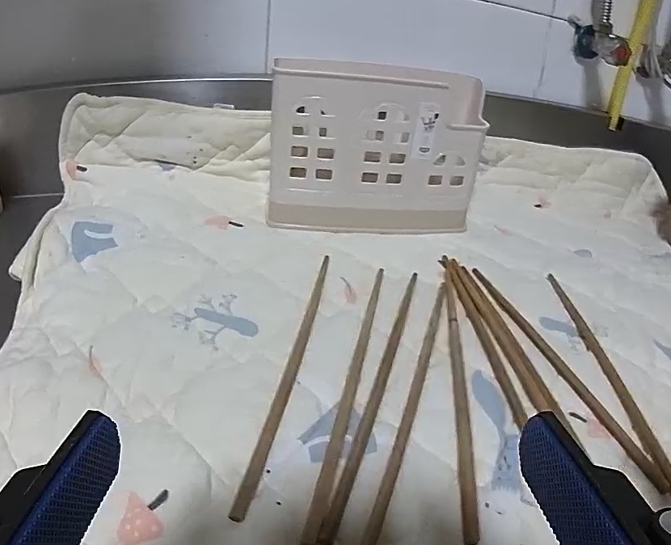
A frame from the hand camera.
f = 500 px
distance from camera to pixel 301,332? about 327 millimetres
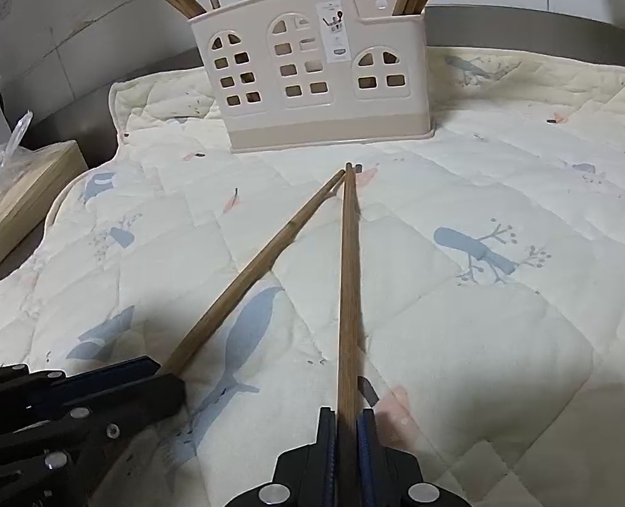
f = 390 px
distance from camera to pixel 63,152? about 465 millimetres
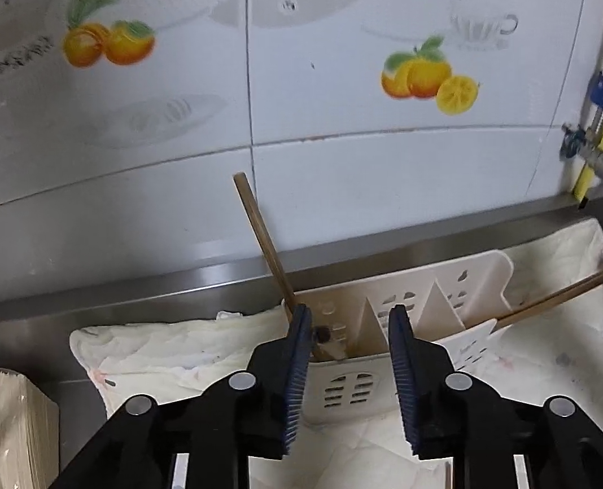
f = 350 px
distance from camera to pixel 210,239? about 295 millimetres
